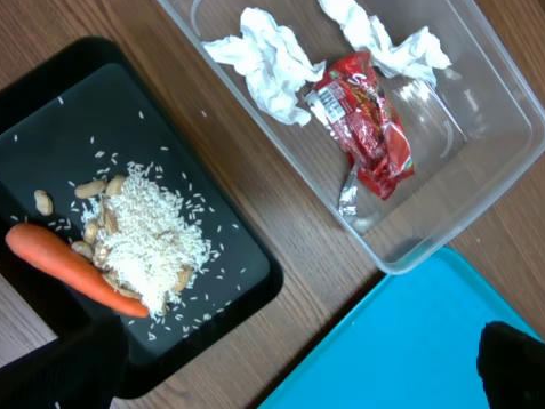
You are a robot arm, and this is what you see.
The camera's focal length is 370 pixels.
For alignment with the black tray at pixel column 30, row 147, would you move the gripper left or right?
left
If the hand keeps moving straight where it points, how far until the fingertips are level with the black tray at pixel column 30, row 147?
9.6 inches
how much distance between gripper fingers and the red wrapper at pixel column 370, row 135
11.0 inches
Do I correct left or right to get aligned with the carrot at pixel column 69, row 266?
left
